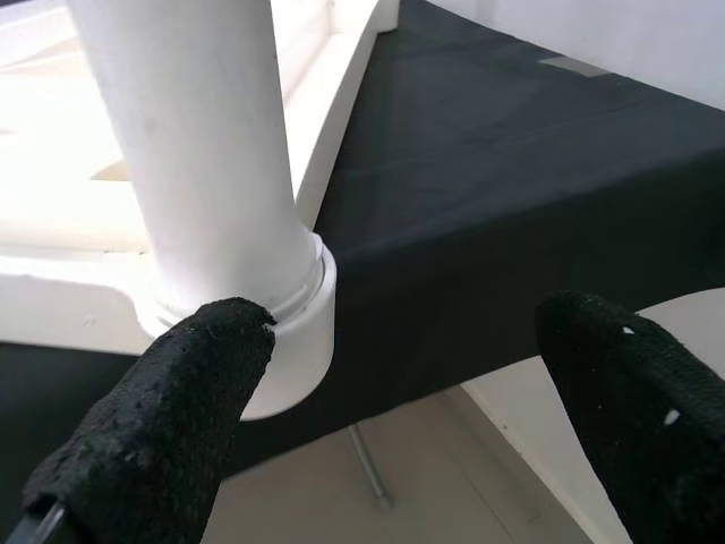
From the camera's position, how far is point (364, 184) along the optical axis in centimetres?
25.2

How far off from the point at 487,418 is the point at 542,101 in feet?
2.27

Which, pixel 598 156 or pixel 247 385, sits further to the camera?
pixel 598 156

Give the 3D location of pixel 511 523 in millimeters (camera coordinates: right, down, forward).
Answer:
(241, 419, 786)

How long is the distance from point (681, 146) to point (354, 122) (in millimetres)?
214

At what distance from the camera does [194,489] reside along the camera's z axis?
65 millimetres

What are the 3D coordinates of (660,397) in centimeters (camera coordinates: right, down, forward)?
(4.0, 1.7, 6.5)

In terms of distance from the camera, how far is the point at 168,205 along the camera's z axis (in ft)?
0.28

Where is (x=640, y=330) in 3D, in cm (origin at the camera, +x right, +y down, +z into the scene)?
(4.4, 0.9, 7.5)

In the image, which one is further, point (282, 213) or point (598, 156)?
point (598, 156)

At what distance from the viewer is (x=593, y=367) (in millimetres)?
77

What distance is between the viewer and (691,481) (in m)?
0.06

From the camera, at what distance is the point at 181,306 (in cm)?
10.2

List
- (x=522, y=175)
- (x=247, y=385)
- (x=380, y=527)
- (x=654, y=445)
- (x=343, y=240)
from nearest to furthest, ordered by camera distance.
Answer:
(x=654, y=445) < (x=247, y=385) < (x=343, y=240) < (x=522, y=175) < (x=380, y=527)

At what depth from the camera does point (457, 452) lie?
85.8 centimetres

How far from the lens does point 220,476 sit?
0.07 meters

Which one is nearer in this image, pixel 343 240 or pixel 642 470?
pixel 642 470

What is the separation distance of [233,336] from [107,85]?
4.6 cm

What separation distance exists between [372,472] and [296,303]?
2.609 ft

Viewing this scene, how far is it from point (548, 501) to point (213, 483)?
0.89 metres

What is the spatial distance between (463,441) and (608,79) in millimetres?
673

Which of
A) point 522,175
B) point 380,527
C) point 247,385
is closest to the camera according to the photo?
point 247,385

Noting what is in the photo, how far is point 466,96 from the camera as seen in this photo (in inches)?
14.47
